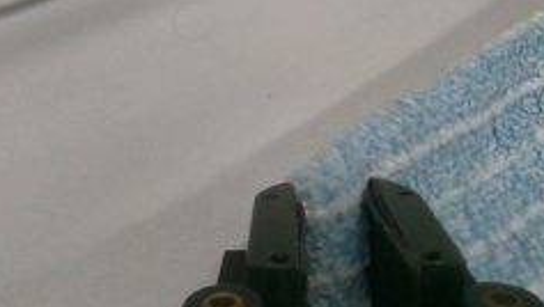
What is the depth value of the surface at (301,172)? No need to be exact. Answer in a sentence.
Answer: From where the picture was taken, the surface at (301,172) is about 10 cm away.
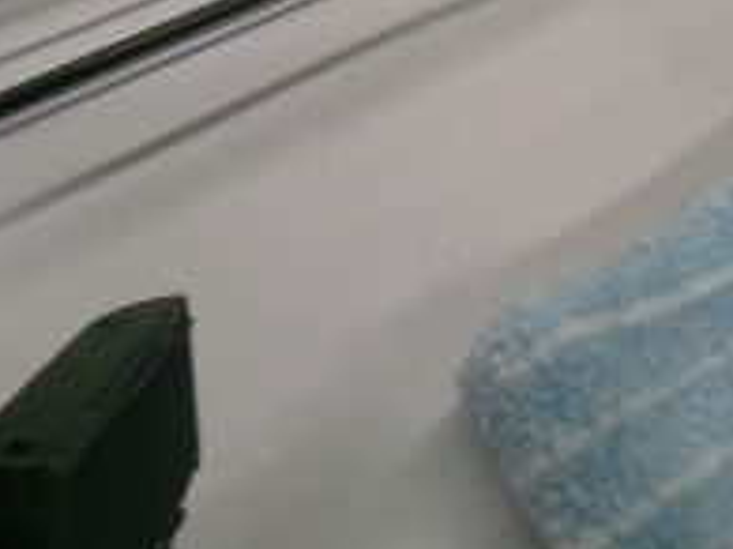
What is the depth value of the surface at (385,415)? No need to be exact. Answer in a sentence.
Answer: From where the picture was taken, the surface at (385,415) is about 15 cm away.
